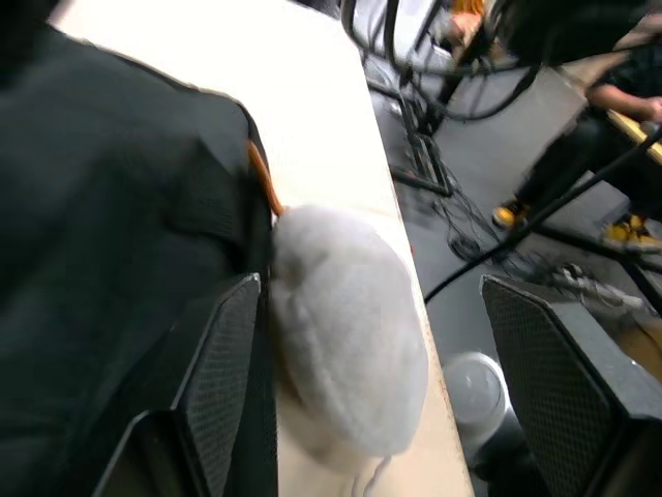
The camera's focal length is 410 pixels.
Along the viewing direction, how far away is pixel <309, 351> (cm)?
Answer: 13.9 cm
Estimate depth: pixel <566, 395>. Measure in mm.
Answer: 65 mm
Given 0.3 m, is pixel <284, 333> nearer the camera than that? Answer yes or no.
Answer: yes
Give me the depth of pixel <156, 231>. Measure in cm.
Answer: 13.3 cm
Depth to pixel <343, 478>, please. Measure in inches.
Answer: 6.0 in
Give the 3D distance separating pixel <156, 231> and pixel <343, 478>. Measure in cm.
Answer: 11.3 cm
